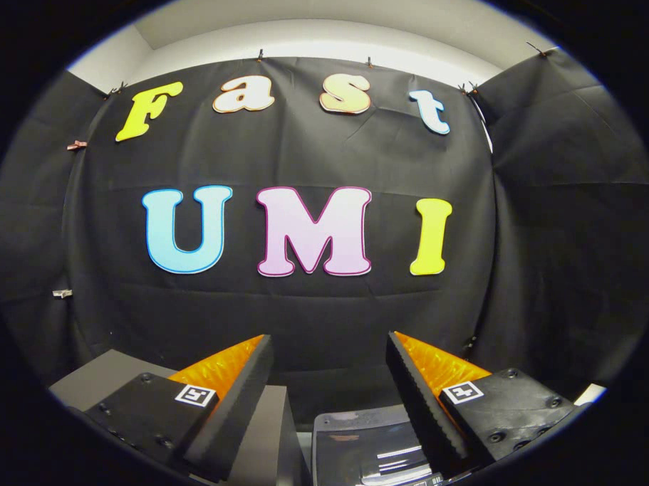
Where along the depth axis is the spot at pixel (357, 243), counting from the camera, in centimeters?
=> 29.0 cm
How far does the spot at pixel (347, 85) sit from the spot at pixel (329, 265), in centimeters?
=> 31.8 cm
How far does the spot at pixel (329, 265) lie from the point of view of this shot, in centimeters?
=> 28.4 cm
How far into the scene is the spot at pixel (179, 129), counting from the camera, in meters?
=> 0.222 m
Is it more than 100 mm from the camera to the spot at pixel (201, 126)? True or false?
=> true
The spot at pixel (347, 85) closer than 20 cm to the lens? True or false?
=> false
